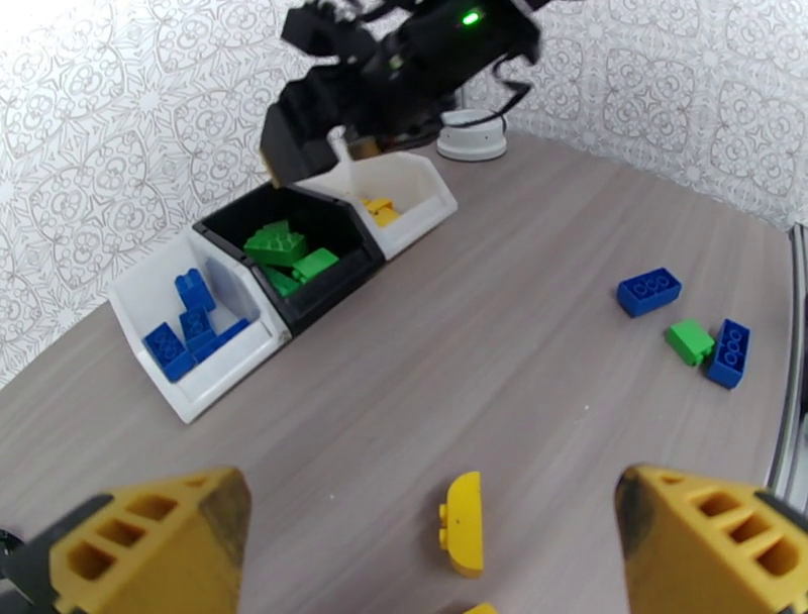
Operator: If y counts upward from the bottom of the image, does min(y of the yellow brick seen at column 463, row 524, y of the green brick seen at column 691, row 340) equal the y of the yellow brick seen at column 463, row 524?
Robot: Yes.
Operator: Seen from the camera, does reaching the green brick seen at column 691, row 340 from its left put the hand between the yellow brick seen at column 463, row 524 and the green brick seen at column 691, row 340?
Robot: Yes.
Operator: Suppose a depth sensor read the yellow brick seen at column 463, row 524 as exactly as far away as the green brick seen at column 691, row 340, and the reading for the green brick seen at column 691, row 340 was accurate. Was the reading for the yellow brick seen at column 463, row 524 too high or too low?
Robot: Too high.
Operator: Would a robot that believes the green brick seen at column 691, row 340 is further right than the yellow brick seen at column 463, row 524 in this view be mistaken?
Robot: No.
